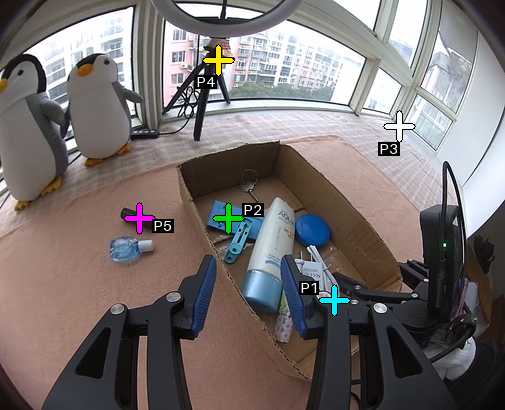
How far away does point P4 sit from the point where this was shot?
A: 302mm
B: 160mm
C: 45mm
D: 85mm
A
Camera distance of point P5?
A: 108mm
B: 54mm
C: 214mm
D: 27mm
C
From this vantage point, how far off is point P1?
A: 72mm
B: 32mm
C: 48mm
A
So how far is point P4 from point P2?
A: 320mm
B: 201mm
A
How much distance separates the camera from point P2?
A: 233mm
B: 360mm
A
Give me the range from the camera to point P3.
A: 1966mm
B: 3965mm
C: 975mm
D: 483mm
C
